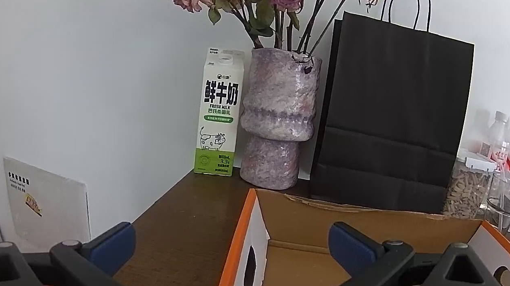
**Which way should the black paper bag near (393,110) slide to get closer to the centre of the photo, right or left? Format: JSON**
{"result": "left"}

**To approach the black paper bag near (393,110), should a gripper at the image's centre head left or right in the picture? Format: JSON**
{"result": "right"}

